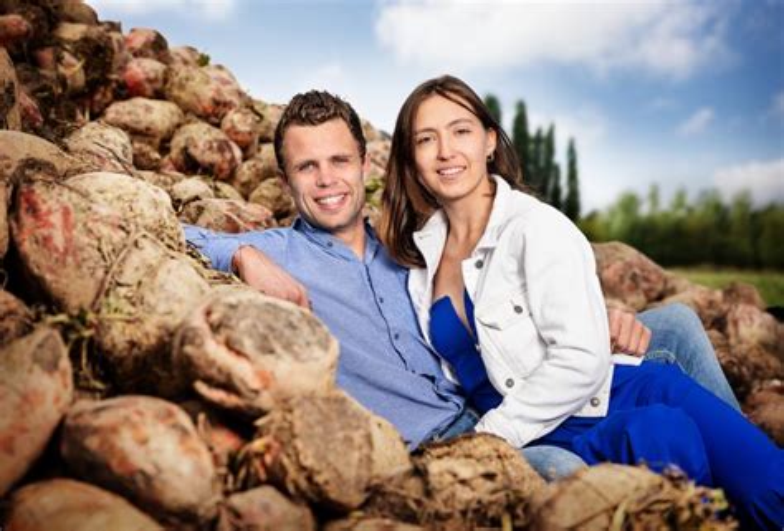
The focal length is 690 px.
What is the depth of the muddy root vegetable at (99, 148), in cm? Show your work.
Edge pixels: (64, 140), (133, 163)
True size ≈ 38.4 cm
Size in the image = √((133 − 64)² + (163 − 140)²) = 73 px
Distance from the camera = focal length × true size / size in the image = 690 × 38.4 / 73 = 363.0 cm
